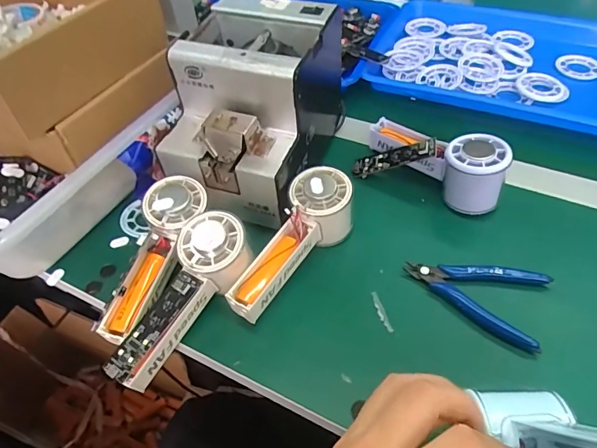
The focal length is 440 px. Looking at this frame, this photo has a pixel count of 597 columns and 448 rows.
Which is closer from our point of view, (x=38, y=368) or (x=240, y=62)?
(x=240, y=62)

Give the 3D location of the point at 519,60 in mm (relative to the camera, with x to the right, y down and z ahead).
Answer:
(301, -222, 602)

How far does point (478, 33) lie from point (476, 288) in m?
0.449

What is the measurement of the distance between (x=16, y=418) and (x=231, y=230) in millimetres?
943

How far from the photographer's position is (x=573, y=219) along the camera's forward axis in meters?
0.434

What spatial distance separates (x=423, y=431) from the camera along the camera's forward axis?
22.7cm

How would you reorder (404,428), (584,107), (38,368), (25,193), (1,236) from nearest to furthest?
1. (404,428)
2. (1,236)
3. (25,193)
4. (584,107)
5. (38,368)

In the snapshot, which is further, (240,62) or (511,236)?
(511,236)

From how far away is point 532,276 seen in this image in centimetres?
38.3

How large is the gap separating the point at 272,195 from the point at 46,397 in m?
0.973

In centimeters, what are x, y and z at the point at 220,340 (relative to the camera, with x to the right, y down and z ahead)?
(-6.6, 9.8, 37.4)

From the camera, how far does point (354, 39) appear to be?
0.628 meters

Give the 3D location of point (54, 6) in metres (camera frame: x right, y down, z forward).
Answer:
(-0.277, -0.247, 0.505)

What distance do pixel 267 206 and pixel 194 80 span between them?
132 mm

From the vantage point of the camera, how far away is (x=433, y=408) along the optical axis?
0.757 ft

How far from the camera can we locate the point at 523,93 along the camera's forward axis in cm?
55.5

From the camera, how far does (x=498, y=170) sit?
0.402 metres

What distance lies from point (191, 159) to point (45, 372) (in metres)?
0.892

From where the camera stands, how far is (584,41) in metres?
0.640

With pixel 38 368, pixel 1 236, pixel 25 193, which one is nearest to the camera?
pixel 1 236

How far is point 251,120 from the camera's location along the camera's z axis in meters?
0.396

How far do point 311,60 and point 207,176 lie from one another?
140mm

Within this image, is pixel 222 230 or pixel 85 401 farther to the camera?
pixel 85 401
